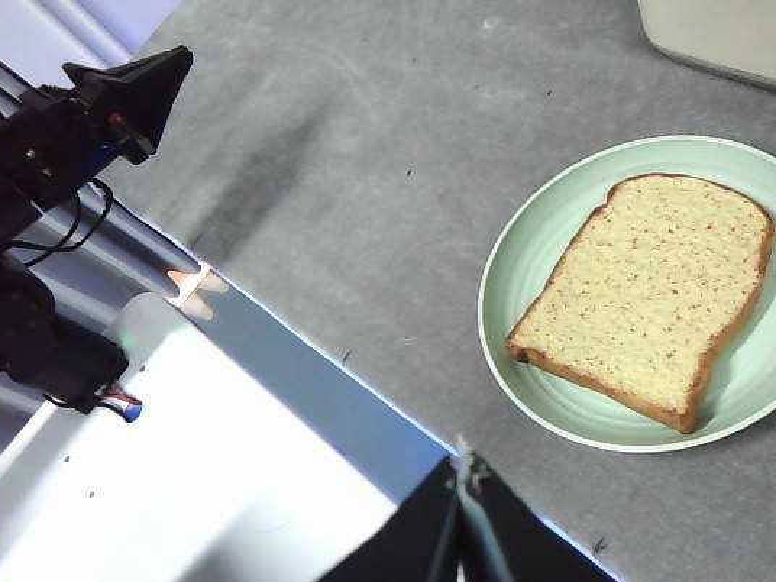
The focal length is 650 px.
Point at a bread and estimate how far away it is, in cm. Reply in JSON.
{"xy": [649, 290], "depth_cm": 36.5}
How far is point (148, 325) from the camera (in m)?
0.560
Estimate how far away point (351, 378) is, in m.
0.455
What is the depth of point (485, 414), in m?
0.401
